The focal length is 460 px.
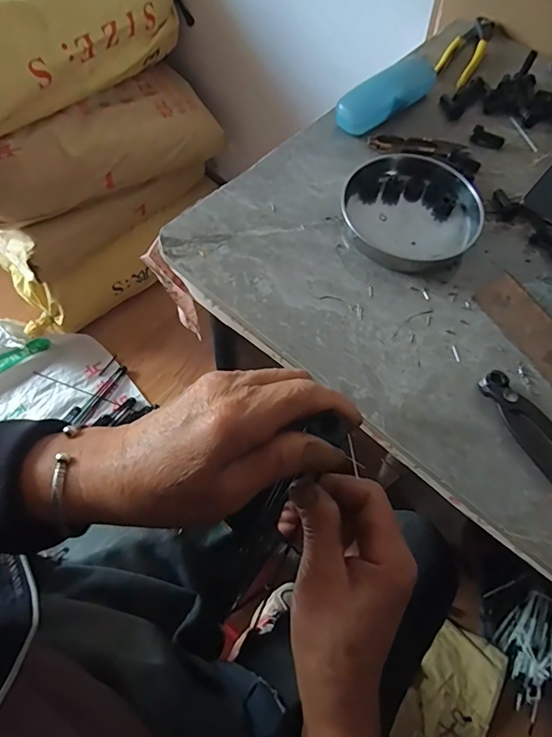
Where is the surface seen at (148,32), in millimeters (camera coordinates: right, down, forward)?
(-286, -754, 1042)

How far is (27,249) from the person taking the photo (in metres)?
1.09

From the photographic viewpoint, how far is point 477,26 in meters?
0.68

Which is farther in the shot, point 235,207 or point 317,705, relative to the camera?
point 235,207

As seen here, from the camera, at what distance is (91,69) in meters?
0.96

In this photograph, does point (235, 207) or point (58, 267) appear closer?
point (235, 207)

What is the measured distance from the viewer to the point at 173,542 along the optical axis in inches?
20.04

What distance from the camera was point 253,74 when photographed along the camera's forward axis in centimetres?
132.8

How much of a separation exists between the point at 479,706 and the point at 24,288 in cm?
147.1

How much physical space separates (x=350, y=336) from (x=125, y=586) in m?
0.33

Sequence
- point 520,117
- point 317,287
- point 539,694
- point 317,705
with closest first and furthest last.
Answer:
1. point 317,705
2. point 317,287
3. point 520,117
4. point 539,694

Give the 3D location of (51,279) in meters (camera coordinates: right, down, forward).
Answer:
(-0.561, -0.224, 1.159)

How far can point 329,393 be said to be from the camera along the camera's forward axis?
0.24m

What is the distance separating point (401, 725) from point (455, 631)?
0.22m

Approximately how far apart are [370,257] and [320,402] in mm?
282

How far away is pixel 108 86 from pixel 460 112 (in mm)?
822

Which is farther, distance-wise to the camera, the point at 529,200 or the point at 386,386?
the point at 529,200

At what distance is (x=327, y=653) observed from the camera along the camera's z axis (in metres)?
0.23

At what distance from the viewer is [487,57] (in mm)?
664

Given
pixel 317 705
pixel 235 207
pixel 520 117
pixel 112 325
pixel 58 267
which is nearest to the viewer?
pixel 317 705

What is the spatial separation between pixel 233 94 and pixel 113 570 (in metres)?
1.32

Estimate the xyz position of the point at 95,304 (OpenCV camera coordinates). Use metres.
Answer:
(-0.508, -0.181, 1.302)

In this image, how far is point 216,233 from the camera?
48.1 centimetres
